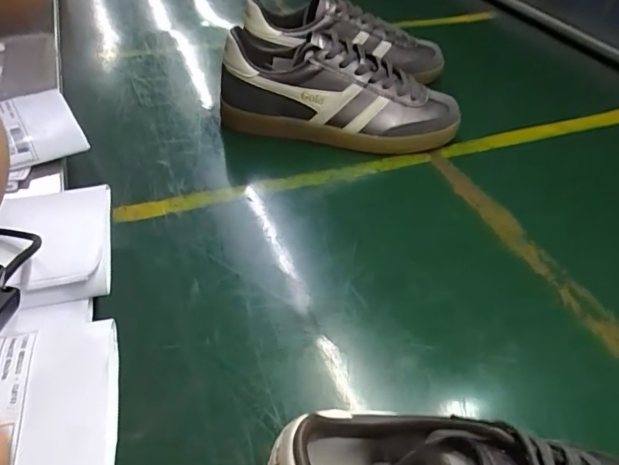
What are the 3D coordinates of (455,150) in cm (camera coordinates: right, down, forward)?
(16.9, -9.4, 54.1)

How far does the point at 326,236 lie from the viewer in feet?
1.370

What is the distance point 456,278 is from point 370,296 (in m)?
0.080

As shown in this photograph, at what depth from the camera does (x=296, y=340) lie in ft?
1.126

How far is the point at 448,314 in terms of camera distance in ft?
1.226

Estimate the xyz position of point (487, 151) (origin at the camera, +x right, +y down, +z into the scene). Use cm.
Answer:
(20.7, -9.4, 54.6)

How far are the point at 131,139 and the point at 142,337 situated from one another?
272 mm

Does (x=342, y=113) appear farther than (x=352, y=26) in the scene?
No

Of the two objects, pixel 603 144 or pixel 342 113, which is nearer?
pixel 342 113

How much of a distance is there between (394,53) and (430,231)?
0.283 metres

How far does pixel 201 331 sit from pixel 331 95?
292 millimetres

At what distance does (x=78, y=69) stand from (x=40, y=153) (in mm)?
624

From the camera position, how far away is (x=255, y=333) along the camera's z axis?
0.346 metres

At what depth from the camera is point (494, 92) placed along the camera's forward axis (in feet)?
3.559

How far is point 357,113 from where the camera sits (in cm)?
51.0

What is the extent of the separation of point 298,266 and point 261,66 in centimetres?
24.1

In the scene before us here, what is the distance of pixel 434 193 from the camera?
19.02 inches

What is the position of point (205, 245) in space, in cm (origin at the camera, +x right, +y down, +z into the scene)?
(-9.2, 1.2, 40.8)

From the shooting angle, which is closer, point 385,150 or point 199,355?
point 199,355

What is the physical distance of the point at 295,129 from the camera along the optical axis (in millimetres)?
524

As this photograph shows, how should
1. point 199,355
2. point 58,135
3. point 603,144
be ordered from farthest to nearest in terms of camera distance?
1. point 603,144
2. point 58,135
3. point 199,355

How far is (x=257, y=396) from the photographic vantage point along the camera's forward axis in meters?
0.300

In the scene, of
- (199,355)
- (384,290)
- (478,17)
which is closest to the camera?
(199,355)
